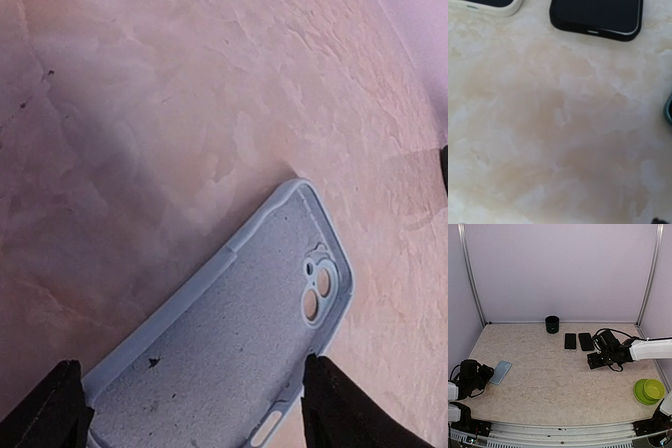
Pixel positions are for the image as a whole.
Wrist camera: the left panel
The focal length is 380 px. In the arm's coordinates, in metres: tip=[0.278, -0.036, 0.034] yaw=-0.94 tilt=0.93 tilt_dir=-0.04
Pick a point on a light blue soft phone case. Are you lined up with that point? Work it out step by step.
Light blue soft phone case: at (230, 330)
Spot straight below the gripper: (137, 361)
Offset right in the picture: about 0.043 m
Offset up in the picture: about 0.006 m
Picture right, in the arm's axes = (cos(yaw), sin(yaw)) = (cos(-0.94), sin(-0.94)) = (0.590, -0.808)
Picture up, in the arm's axes = (-sin(yaw), cos(yaw)) = (0.808, 0.590)
Move = offset right * picture right + offset up * picture up = 0.043 * (0.590, -0.808) + 0.006 * (0.808, 0.590) = (0.030, -0.031) m
Goal = tip + move = (0.278, -0.036) + (0.030, -0.031) = (0.308, -0.067) m
Length of the move = sqrt(0.030^2 + (-0.031)^2) = 0.043 m
Lined up (within 0.02 m)? 0.043 >= 0.02, so no
